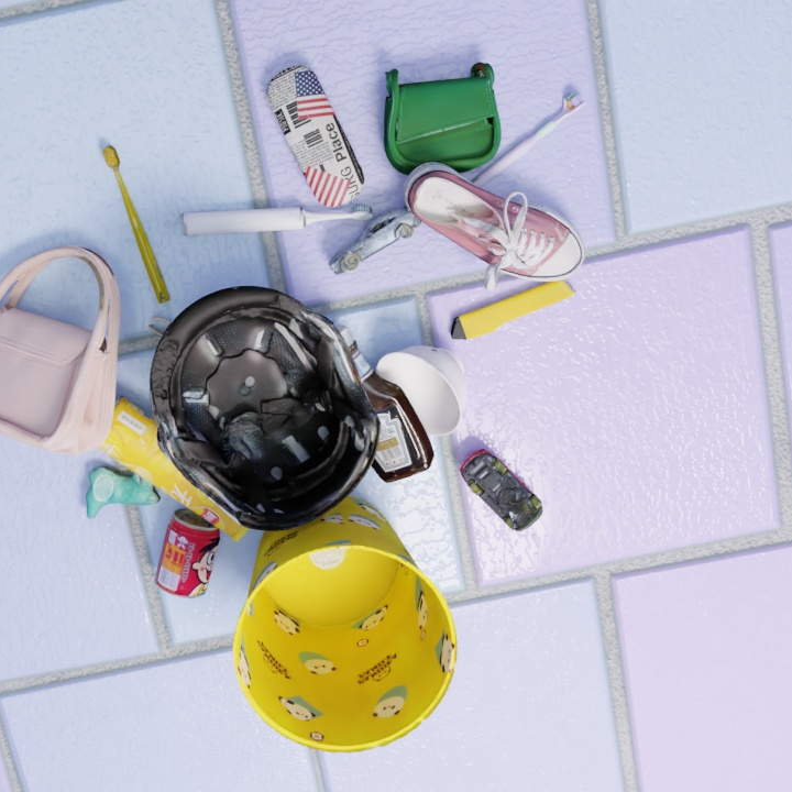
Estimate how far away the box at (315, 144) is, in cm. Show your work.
Endpoints: (283, 70), (348, 203)
Physical span ~ 16.9 cm
Span in the image = sqrt((348 - 283)**2 + (203 - 70)**2) = 148 px
Focal length ~ 1010 px
Depth = focal length * physical span / span in the image = 1010 * 16.9 / 148 = 115.3 cm
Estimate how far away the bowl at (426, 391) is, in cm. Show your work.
Endpoints: (387, 353), (453, 431)
Physical span ~ 12.0 cm
Span in the image = sqrt((453 - 387)**2 + (431 - 353)**2) = 102 px
Depth = focal length * physical span / span in the image = 1010 * 12.0 / 102 = 118.8 cm
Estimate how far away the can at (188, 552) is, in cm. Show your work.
Endpoints: (197, 514), (176, 595)
Physical span ~ 10.3 cm
Span in the image = sqrt((197 - 176)**2 + (595 - 514)**2) = 84 px
Depth = focal length * physical span / span in the image = 1010 * 10.3 / 84 = 123.8 cm
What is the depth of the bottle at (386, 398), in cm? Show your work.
Endpoints: (347, 329), (387, 482)
Physical span ~ 18.5 cm
Span in the image = sqrt((387 - 347)**2 + (482 - 329)**2) = 158 px
Depth = focal length * physical span / span in the image = 1010 * 18.5 / 158 = 118.3 cm
